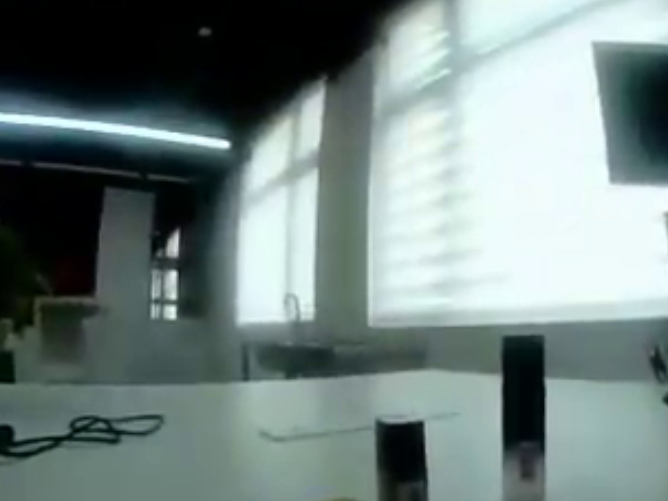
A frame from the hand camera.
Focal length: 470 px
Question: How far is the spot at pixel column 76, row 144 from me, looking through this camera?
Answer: 347 cm.

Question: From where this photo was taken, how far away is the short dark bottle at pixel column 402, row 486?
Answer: 22 cm.

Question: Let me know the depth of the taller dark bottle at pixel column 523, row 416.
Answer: 28 cm.

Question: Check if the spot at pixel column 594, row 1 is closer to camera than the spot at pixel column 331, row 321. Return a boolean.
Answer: True

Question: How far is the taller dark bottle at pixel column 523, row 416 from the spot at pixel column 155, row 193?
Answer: 517 cm.

